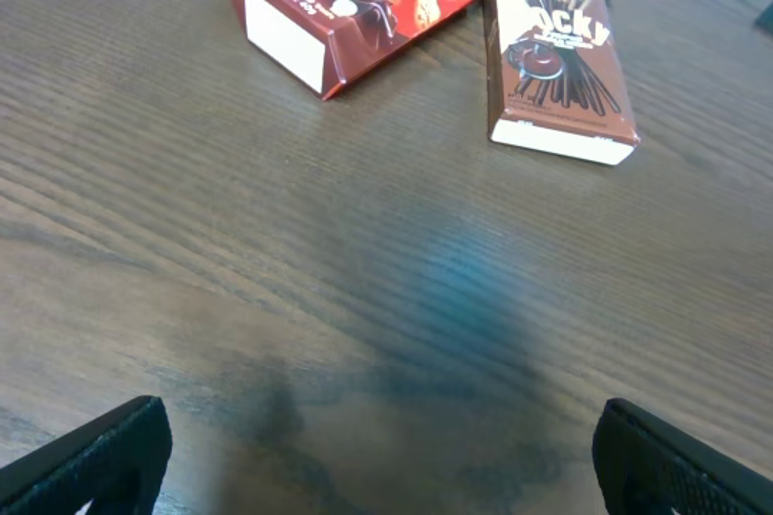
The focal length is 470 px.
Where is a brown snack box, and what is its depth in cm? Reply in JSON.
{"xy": [561, 112], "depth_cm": 23.9}
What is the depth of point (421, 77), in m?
0.27
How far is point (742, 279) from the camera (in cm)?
24.6
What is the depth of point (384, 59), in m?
0.25
